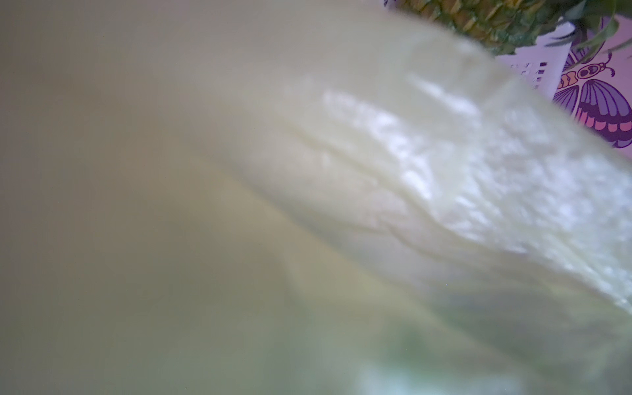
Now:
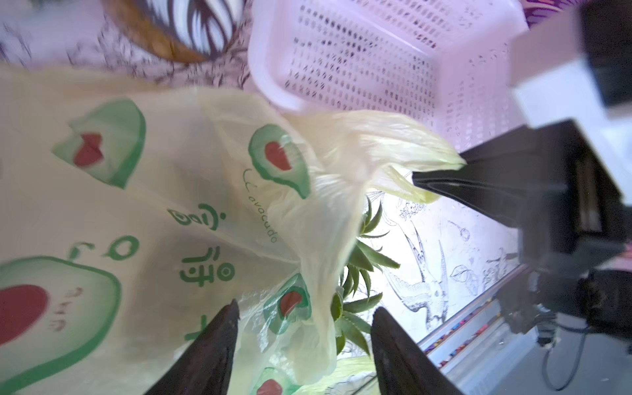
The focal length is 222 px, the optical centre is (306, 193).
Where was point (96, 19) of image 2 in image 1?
out of view
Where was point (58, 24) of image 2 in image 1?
out of view
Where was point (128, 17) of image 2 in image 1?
out of view
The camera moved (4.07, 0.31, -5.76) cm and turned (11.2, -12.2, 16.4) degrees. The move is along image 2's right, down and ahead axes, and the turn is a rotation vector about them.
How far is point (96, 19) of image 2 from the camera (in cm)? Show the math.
Match in image 1: out of view, so can't triangulate
Depth by eye ≈ 22.6 cm
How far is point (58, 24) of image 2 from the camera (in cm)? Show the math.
Match in image 1: out of view, so can't triangulate
Depth by eye ≈ 21.6 cm
